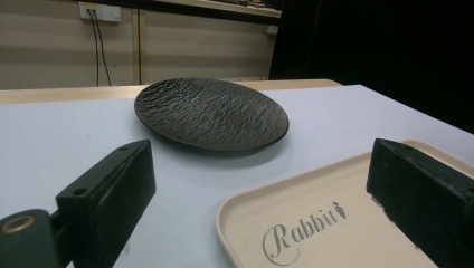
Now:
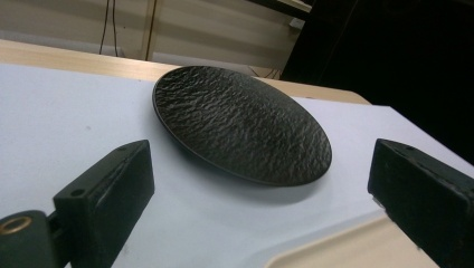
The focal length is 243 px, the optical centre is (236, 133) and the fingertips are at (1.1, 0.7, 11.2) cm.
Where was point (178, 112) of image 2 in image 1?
[157, 114]
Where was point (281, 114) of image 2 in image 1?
[247, 104]
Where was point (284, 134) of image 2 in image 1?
[249, 118]
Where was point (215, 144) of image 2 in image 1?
[188, 132]
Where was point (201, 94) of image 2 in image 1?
[177, 100]
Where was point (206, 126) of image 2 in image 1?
[181, 121]
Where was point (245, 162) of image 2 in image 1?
[213, 141]
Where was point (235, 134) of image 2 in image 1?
[206, 124]
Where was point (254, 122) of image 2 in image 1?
[223, 113]
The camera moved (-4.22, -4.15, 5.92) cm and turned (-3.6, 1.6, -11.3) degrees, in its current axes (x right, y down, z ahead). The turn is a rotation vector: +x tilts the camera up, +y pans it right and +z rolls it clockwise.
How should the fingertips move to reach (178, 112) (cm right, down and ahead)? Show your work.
Match in image 1: (157, 114)
Lens distortion: small
Without the rotation = (157, 114) rotated by (3.6, -1.6, 11.3) degrees = (156, 82)
Disparity in y = 82 - 112 = -30 px
Pixels from centre = 82 - 133 = -51 px
Depth = (focal length * move down - pixels from centre * move ahead) / disparity = (243 * (-4.15) - (-51) * 5.92) / (-30) = (-1008.45 - (-301.92)) / (-30) = -706.53 / (-30) = 23.6 cm
Right of the camera = (x - centre x) * depth / focal length = (178 - 236) * 23.6 / 243 = -5.6 cm
Down from the camera = (y - centre y) * depth / focal length = (112 - 133) * 23.6 / 243 = -2.0 cm
Offset = (right, down, depth) - fingertips = (-5.6, -2.0, 23.6) - (1.1, 0.7, 11.2) = (-6.7, -2.7, 12.4) cm
Between the fingers? no
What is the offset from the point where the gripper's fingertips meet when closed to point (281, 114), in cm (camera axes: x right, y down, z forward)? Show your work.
Match in image 1: (247, 104)
Lens distortion: small
Without the rotation = (247, 104) rotated by (3.6, -1.6, 11.3) degrees = (247, 91)
Disparity in x = 247 - 281 = -34 px
Pixels from centre = 247 - 236 = 11 px
Depth = (focal length * move right - pixels from centre * move ahead) / disparity = (243 * (-4.22) - 11 * 5.92) / (-34) = (-1025.46 - 65.12) / (-34) = -1090.58 / (-34) = 32.1 cm
Right of the camera = (x - centre x) * depth / focal length = (281 - 236) * 32.1 / 243 = 5.9 cm
Down from the camera = (y - centre y) * depth / focal length = (114 - 133) * 32.1 / 243 = -2.5 cm
Offset = (right, down, depth) - fingertips = (5.9, -2.5, 32.1) - (1.1, 0.7, 11.2) = (4.8, -3.2, 20.9) cm
Between the fingers? no
